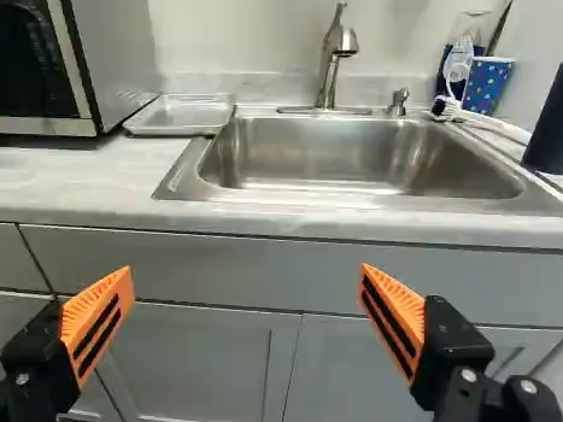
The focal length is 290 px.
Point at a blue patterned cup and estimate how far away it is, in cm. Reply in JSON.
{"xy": [487, 85], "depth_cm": 65.8}
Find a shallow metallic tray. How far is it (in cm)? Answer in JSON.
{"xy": [183, 115], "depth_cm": 75.1}
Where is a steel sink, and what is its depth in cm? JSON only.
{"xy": [365, 156], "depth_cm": 78.8}
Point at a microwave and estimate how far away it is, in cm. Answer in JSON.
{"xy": [106, 34], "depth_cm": 53.1}
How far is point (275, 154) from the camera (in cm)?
81.3
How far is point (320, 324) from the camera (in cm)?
48.7
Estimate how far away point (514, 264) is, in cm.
39.0
